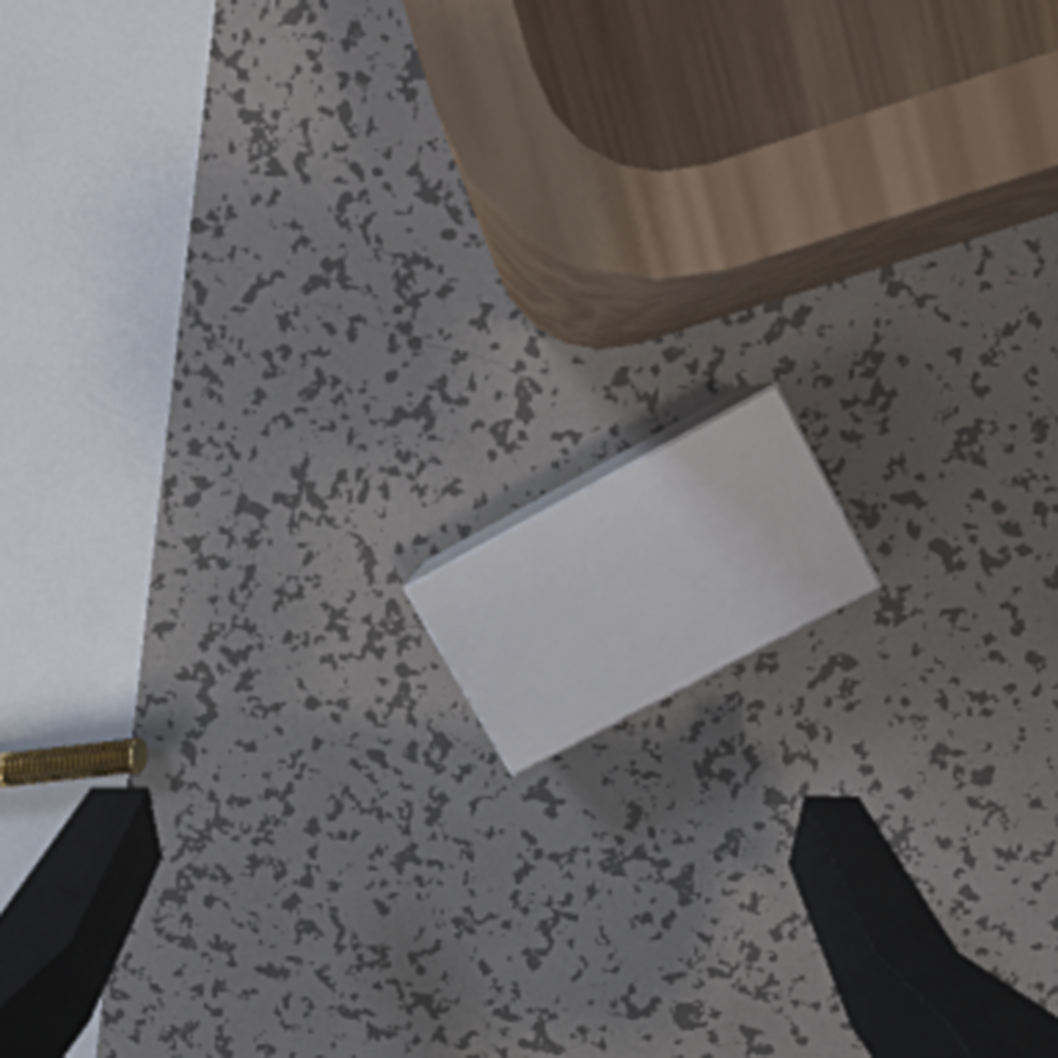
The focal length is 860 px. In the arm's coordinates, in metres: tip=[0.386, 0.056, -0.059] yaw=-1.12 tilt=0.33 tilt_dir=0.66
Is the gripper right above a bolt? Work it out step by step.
Bolt: pixel (6, 770)
Spot straight below the gripper: (496, 727)
Offset right in the image ~ -0.081 m
Offset up in the image ~ -0.009 m
Image right, in the arm's axes = (cos(yaw), sin(yaw)) = (cos(-1.12), sin(-1.12)) = (0.436, -0.900)
Image up, in the arm's axes = (-sin(yaw), cos(yaw)) = (0.900, 0.436)
Move = offset right * image right + offset up * image up = -0.081 * (0.436, -0.900) + (-0.009) * (0.900, 0.436) = (-0.043, 0.069) m
Target = tip + move = (0.386, 0.056) + (-0.043, 0.069) = (0.343, 0.125) m
Distance to move = sqrt((-0.043)**2 + 0.069**2) = 0.081 m
Lined up (within 0.02 m)? 0.081 >= 0.02, so no
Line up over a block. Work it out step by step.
Block: pixel (640, 577)
Spot straight below the gripper: (496, 727)
Offset right in the image ~ 0.021 m
Offset up in the image ~ 0.031 m
Image right, in the arm's axes = (cos(yaw), sin(yaw)) = (cos(-1.12), sin(-1.12)) = (0.436, -0.900)
Image up, in the arm's axes = (-sin(yaw), cos(yaw)) = (0.900, 0.436)
Move = offset right * image right + offset up * image up = 0.021 * (0.436, -0.900) + 0.031 * (0.900, 0.436) = (0.037, -0.005) m
Target = tip + move = (0.386, 0.056) + (0.037, -0.005) = (0.423, 0.051) m
Distance to move = sqrt(0.037**2 + (-0.005)**2) = 0.037 m
Lined up before moving (within 0.02 m)? 0.037 >= 0.02, so no
